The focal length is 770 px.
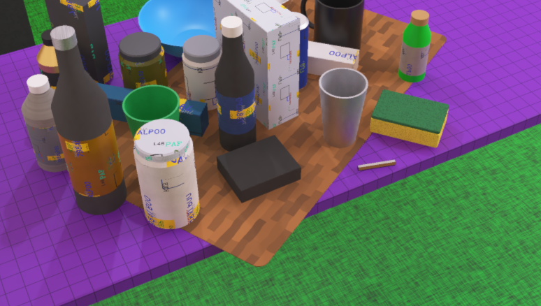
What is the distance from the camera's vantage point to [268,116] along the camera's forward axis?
1253 mm

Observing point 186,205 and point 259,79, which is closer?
point 186,205

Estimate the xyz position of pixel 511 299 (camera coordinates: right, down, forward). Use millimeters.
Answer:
(675, 409, 2147)

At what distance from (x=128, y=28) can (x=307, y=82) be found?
382 mm

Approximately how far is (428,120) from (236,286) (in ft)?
3.63

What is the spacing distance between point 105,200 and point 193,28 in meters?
0.48

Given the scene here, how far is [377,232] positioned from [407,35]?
3.664ft

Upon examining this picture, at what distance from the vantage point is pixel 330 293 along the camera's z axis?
2168mm

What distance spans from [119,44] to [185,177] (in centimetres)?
34.6

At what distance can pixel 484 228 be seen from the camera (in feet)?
7.66

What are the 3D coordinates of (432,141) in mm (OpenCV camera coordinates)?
(259, -18, 1230)

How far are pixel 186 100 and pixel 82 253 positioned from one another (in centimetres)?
31.0

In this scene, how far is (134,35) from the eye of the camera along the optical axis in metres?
1.31

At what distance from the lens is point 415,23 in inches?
50.65

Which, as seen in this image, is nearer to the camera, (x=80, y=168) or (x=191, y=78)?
(x=80, y=168)

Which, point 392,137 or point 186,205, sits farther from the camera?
point 392,137

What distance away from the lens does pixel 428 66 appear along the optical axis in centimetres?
139.6

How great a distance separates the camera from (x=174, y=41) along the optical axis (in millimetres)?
1450

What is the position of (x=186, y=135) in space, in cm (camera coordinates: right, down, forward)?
(-11.3, -2.3, 104.1)

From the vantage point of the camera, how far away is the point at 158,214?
1094mm

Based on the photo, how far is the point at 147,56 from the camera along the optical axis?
1271mm
